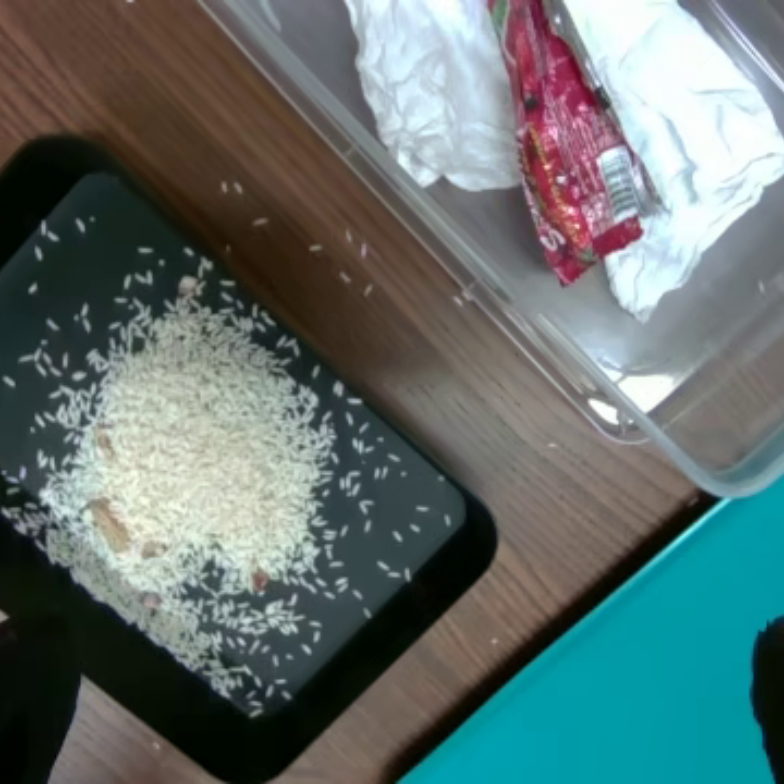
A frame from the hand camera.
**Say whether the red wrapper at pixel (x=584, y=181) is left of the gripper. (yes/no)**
no

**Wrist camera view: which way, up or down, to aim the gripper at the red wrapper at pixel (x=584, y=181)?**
up

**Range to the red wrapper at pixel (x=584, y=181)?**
around 31.7 centimetres

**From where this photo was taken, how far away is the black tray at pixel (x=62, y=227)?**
around 33.1 centimetres

